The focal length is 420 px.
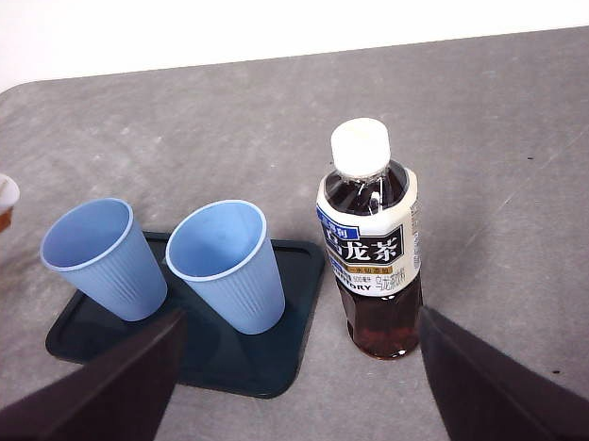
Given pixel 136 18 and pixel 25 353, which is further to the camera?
pixel 136 18

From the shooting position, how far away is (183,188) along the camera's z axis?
558 millimetres

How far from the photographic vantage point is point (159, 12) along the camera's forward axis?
2.381ft

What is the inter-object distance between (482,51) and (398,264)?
49.7cm

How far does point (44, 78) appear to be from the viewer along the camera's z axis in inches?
34.85

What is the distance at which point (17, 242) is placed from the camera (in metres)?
0.557

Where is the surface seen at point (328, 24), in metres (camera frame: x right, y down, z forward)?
(0.054, -0.315, 0.684)

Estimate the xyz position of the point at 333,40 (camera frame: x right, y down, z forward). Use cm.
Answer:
(6.4, -29.8, 70.1)

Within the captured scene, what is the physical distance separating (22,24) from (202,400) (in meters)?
0.799

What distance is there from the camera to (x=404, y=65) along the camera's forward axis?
2.099 feet

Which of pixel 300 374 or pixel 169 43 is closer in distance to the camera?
pixel 300 374

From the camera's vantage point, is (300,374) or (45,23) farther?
(45,23)

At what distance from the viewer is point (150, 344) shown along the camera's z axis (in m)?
0.099

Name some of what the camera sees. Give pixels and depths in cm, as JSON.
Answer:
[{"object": "cups", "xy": [100, 260], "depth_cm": 34.9}]

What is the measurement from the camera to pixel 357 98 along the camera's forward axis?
0.609 m

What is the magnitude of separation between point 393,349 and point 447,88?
15.43 inches

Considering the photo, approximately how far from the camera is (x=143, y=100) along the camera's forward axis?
74.3 cm

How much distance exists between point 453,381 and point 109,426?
0.243 ft
